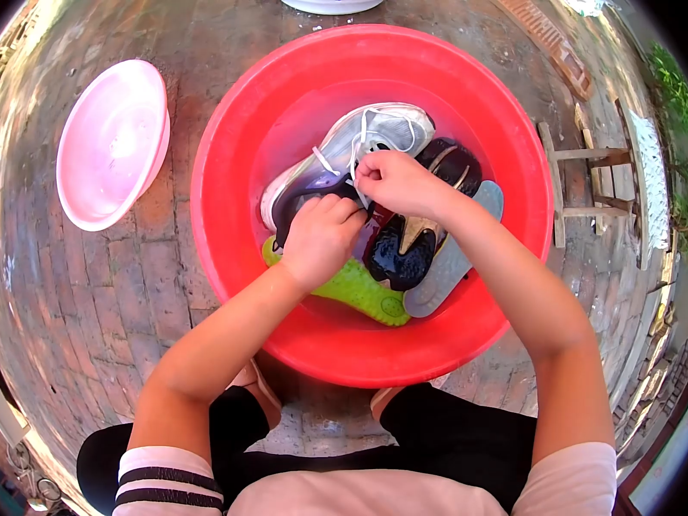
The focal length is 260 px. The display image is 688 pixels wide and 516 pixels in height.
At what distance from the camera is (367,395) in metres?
0.57

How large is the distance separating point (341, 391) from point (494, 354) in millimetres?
413

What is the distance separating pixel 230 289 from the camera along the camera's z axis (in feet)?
1.09

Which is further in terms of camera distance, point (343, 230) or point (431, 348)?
point (431, 348)

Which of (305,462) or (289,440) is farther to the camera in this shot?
(289,440)

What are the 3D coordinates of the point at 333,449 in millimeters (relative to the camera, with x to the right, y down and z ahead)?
(-22, 542, 604)

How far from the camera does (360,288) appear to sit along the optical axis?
42.3cm

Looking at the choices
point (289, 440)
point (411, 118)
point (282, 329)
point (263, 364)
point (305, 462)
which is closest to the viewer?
point (411, 118)

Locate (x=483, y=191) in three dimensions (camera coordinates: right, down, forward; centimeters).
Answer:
(25.4, -12.0, 41.9)

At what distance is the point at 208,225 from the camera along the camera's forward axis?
30.2 cm

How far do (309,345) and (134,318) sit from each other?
0.50m

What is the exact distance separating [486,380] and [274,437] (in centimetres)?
60.5

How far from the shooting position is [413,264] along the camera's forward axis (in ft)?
1.27

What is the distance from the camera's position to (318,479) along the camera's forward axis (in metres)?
0.20

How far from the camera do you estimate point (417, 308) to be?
432mm

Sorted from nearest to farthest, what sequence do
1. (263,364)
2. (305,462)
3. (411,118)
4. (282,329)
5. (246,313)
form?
(246,313) < (411,118) < (282,329) < (305,462) < (263,364)

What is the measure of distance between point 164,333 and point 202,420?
412 millimetres

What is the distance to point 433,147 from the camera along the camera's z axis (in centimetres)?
40.0

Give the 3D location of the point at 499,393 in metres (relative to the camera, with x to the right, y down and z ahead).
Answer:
(0.470, 0.394, 0.609)

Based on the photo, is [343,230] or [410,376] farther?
[410,376]

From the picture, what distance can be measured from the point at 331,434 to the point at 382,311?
42.4 cm

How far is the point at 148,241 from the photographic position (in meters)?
0.47

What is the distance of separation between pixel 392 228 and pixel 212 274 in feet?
0.85
